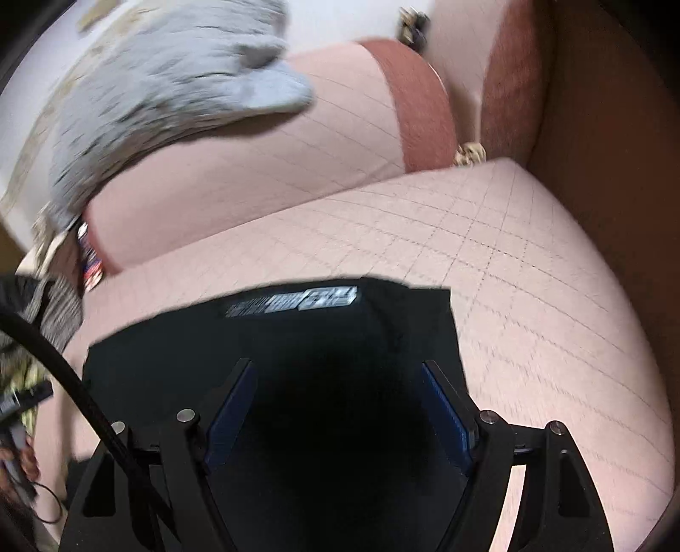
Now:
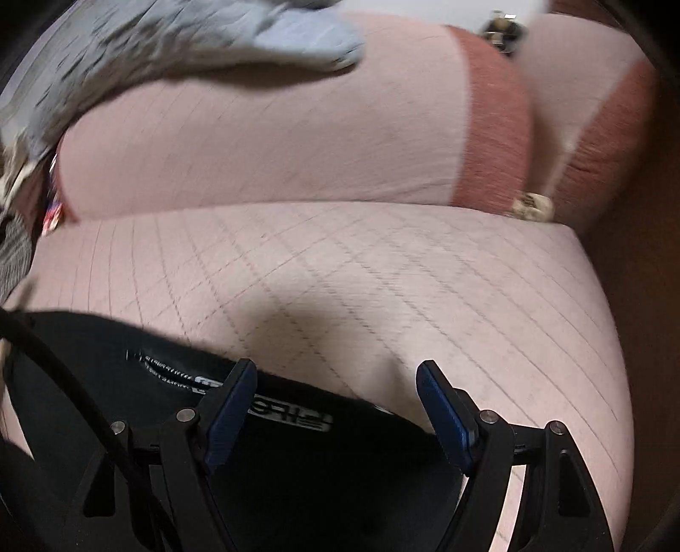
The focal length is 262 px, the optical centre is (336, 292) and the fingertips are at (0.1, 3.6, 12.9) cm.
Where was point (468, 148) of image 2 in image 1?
[403, 131]
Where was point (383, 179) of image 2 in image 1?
[355, 170]
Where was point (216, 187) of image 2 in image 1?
[241, 209]
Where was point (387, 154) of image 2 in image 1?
[351, 153]
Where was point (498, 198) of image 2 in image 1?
[440, 157]
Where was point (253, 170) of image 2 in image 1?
[265, 190]
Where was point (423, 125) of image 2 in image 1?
[368, 126]
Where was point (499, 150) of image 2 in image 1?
[426, 124]
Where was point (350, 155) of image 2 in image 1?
[328, 161]
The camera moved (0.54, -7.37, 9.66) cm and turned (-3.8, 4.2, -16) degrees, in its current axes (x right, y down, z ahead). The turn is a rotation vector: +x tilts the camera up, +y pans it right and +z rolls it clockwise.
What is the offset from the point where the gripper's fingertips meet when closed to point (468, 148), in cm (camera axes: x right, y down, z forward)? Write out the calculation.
In image 1: (403, 131)
Lens distortion: noticeable, but triangulation still works here
With the camera's turn undone = (403, 131) rotated by (3.8, -4.2, 16) degrees = (430, 133)
Disparity in x = 430 − 468 = -38 px
Pixels from centre = 430 − 336 = 94 px
Depth = (focal length × move right − pixels from centre × move ahead) / disparity = (262 × 0.54 − 94 × 9.66) / (-38) = (141.48 − 908.04) / (-38) = -766.56 / (-38) = 20.2 cm
Right of the camera ≈ 12.8 cm
Down from the camera ≈ -14.0 cm
Offset = (right, down, depth) − fingertips = (12.8, -14.0, 20.2) − (0.1, 3.6, 12.9) = (12.7, -17.6, 7.3) cm
Is that point where the fingertips would close? no
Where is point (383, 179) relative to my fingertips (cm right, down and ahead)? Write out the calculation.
In image 1: (355, 170)
Lens distortion: too large to triangulate
Estimated depth ≈ 23.9 cm
Right of the camera ≈ 4.7 cm
Down from the camera ≈ -11.3 cm
Offset = (right, down, depth) − fingertips = (4.7, -11.3, 23.9) − (0.1, 3.6, 12.9) = (4.6, -14.9, 11.0) cm
Is that point where the fingertips would close? no
